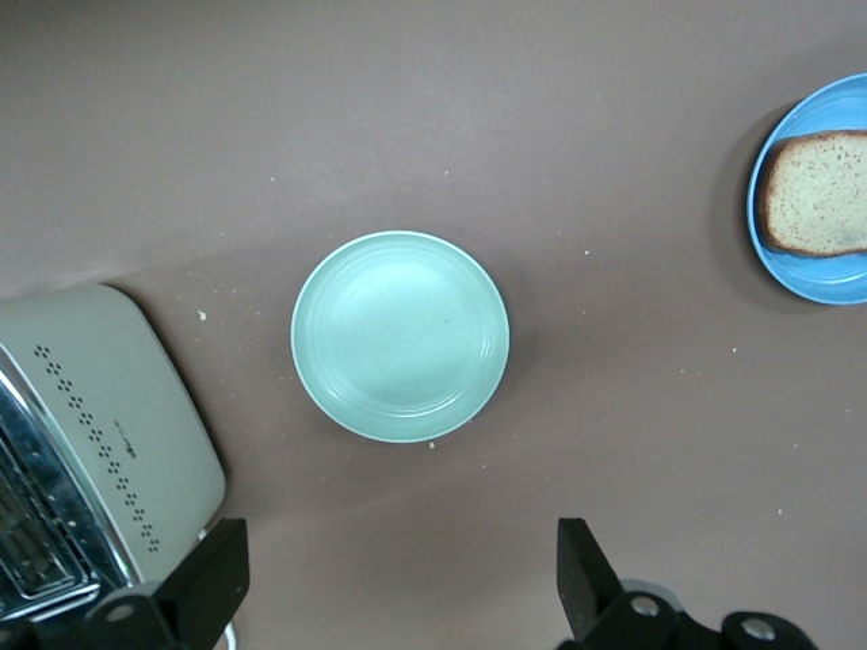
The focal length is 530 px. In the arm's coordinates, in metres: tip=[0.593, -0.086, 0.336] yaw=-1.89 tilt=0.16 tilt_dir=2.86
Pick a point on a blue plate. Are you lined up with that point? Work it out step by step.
Blue plate: at (401, 324)
Spot straight below the gripper: (424, 309)
Offset right in the image ≈ -0.021 m
Offset up in the image ≈ -0.013 m
Image right, in the arm's axes = (cos(yaw), sin(yaw)) = (cos(-1.89), sin(-1.89)) = (-0.314, -0.949)
Image up, in the arm's axes = (-sin(yaw), cos(yaw)) = (0.949, -0.314)
Move = offset right · image right + offset up · image up = -0.021 · (-0.314, -0.949) + (-0.013) · (0.949, -0.314) = (-0.006, 0.024) m
New position = tip + move = (0.593, -0.086) + (-0.006, 0.024) = (0.587, -0.062) m
Distance to move = √((-0.006)² + 0.024²) = 0.025 m
Lined up (within 0.02 m)? 0.025 ≥ 0.02, so no
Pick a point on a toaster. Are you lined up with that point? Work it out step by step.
Toaster: at (113, 481)
Spot straight below the gripper: (424, 309)
Offset right in the image ≈ -0.216 m
Offset up in the image ≈ -0.085 m
Image right, in the arm's axes = (cos(yaw), sin(yaw)) = (cos(-1.89), sin(-1.89)) = (-0.314, -0.949)
Image up, in the arm's axes = (-sin(yaw), cos(yaw)) = (0.949, -0.314)
Move = offset right · image right + offset up · image up = -0.216 · (-0.314, -0.949) + (-0.085) · (0.949, -0.314) = (-0.013, 0.232) m
New position = tip + move = (0.593, -0.086) + (-0.013, 0.232) = (0.580, 0.146) m
Distance to move = √((-0.013)² + 0.232²) = 0.232 m
Lined up (within 0.02 m)? 0.232 ≥ 0.02, so no
